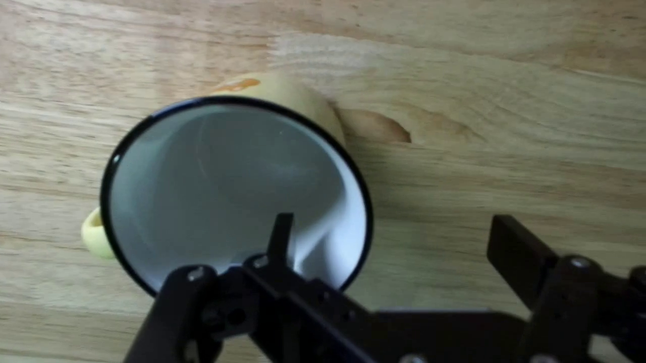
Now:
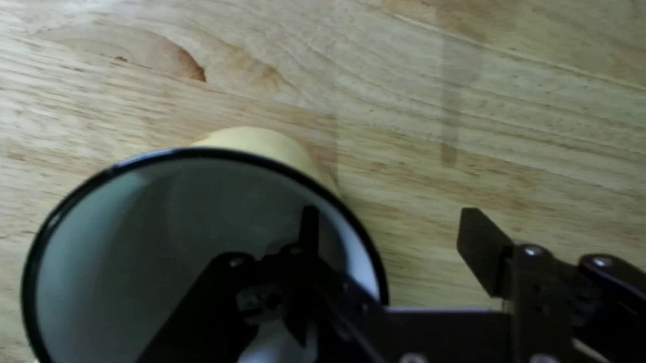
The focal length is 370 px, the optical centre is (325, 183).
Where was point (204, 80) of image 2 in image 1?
[409, 142]
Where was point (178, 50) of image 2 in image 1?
[390, 122]
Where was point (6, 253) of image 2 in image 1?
hidden
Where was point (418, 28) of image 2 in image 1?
[593, 78]
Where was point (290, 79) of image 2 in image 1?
[479, 132]
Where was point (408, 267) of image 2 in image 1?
hidden
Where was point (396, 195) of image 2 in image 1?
[559, 208]
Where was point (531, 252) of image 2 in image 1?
on the gripper
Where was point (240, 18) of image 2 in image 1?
[441, 91]
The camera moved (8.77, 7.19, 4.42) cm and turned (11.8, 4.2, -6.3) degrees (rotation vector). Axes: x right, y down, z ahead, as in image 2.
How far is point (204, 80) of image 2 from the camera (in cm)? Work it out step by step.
Match in image 1: (409, 142)
Lens distortion: small
Without the rotation = (409, 142) rotated by (-11.8, -4.2, 6.3) degrees = (381, 226)
Parallax in x = 381 - 204 = 177 px
Pixels from centre = 381 - 325 = 56 px
Depth = (focal length · move right - pixels from centre · move ahead) / parallax = (370 · 8.77 - 56 · 4.42) / 177 = (3244.9 - 247.52) / 177 = 2997.38 / 177 = 16.9 cm
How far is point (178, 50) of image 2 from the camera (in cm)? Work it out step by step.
Match in image 1: (390, 122)
Lens distortion: small
Without the rotation = (390, 122) rotated by (-11.8, -4.2, 6.3) degrees = (364, 205)
Parallax in x = 364 - 178 = 186 px
Pixels from centre = 364 - 325 = 39 px
Depth = (focal length · move right - pixels from centre · move ahead) / parallax = (370 · 8.77 - 39 · 4.42) / 186 = (3244.9 - 172.38) / 186 = 3072.52 / 186 = 16.5 cm
